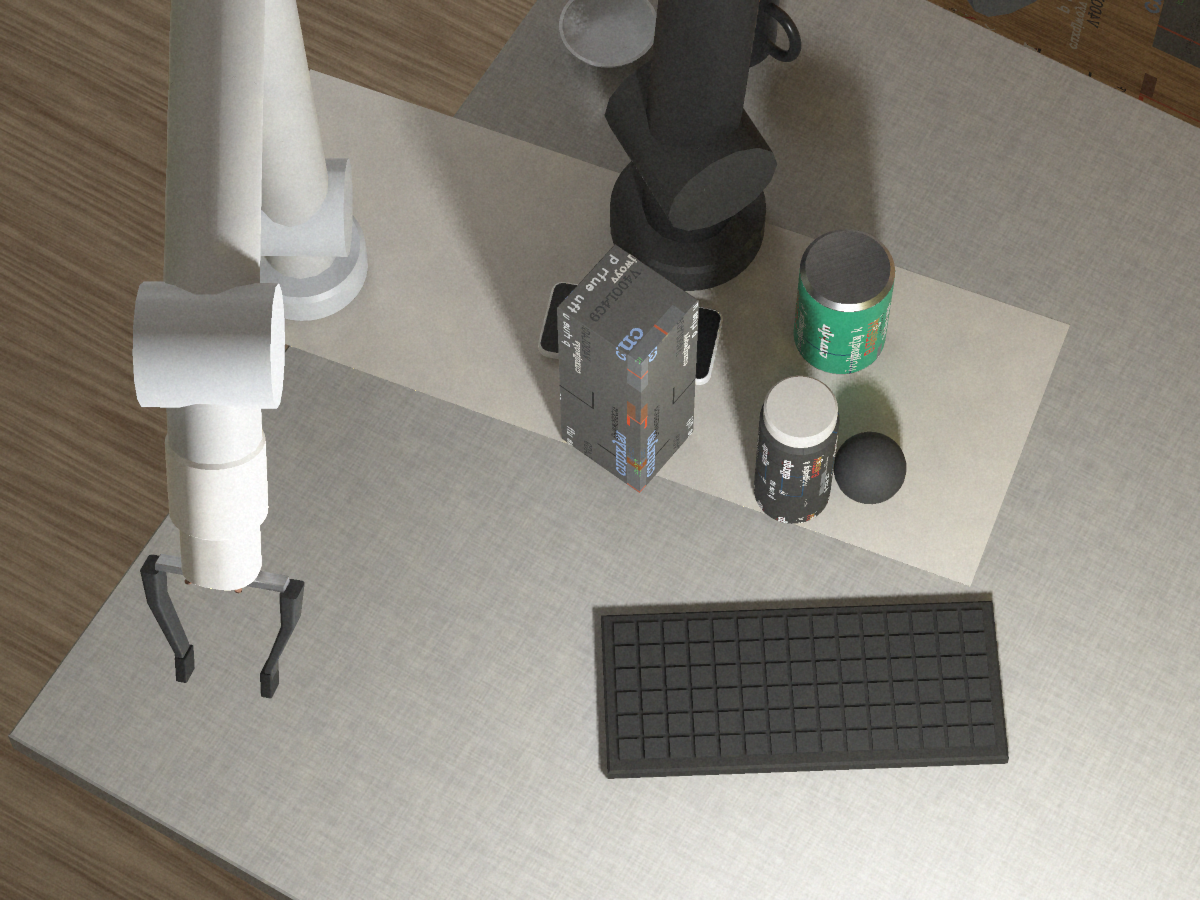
how far apart the ball at pixel (870, 467) and the keyboard at pixel (802, 690)
(Unit: metres) Roughly is fine.
approx. 0.2 meters

Estimate the distance between the camera and the jar at pixel (796, 449). (Unit: metres) Roughly is fine.
approx. 2.4 meters

Please tell me the depth of the keyboard at pixel (802, 690) as seen from the camera. (Unit: metres) Roughly is fine.
approx. 2.4 meters

Depth estimate for the ball at pixel (870, 467), please. (Unit: metres) Roughly is fine.
approx. 2.5 meters

What's the z-distance of the can at pixel (843, 301) from the camera in metres? Roughly is fine.
approx. 2.5 meters

Say the depth of the spot at pixel (355, 177). (Unit: metres) Roughly is fine.
approx. 2.6 meters

Could you estimate how far the spot at pixel (622, 626) is from the camera in metres? Roughly is fine.
approx. 2.4 meters

Which one is more in the foreground, the spot at pixel (634, 175) or the spot at pixel (139, 165)?
the spot at pixel (634, 175)

